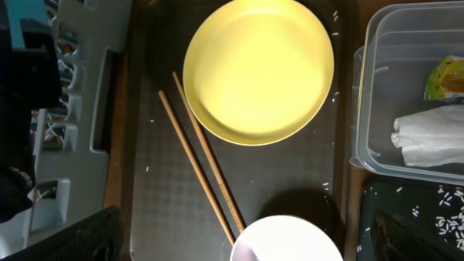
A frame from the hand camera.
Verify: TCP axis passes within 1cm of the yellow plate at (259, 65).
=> Nope.
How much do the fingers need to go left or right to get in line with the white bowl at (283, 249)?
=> Estimate: 4.6cm right.
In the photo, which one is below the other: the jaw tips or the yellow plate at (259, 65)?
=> The jaw tips appear below the yellow plate at (259, 65) in the photo.
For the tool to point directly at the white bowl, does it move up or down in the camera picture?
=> I'd say down.
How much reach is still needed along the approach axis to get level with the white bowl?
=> The white bowl: 14.5cm.
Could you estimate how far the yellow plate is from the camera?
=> It's roughly 31.8cm from the lens.
